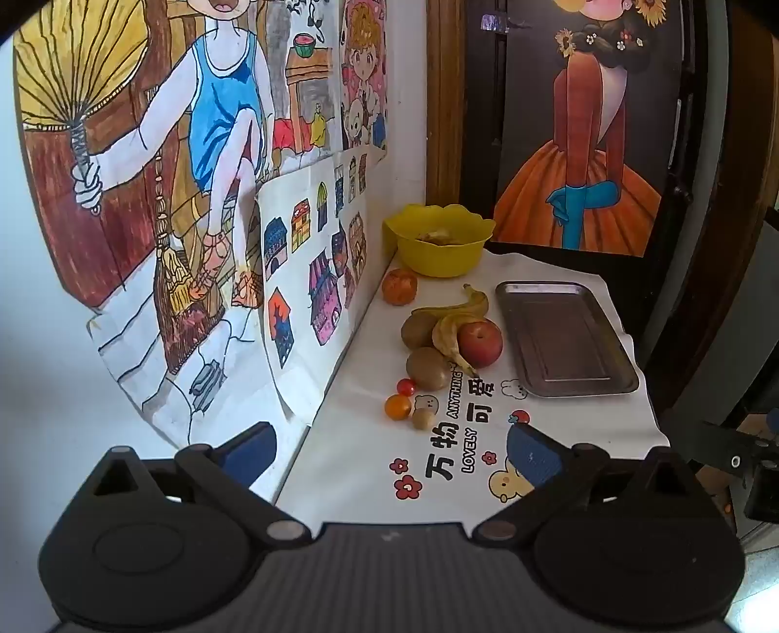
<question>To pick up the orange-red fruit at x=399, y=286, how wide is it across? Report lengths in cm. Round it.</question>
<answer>Approx. 6 cm.</answer>
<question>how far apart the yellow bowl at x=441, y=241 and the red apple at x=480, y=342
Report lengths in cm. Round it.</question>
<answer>Approx. 24 cm.</answer>
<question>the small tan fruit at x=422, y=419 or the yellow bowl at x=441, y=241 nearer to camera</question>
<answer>The small tan fruit.</answer>
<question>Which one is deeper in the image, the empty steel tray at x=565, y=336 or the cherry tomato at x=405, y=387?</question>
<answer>The empty steel tray.</answer>
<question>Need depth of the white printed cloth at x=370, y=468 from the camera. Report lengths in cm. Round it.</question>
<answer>Approx. 39 cm.</answer>
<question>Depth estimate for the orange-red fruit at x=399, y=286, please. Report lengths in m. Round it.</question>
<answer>Approx. 0.61 m.</answer>
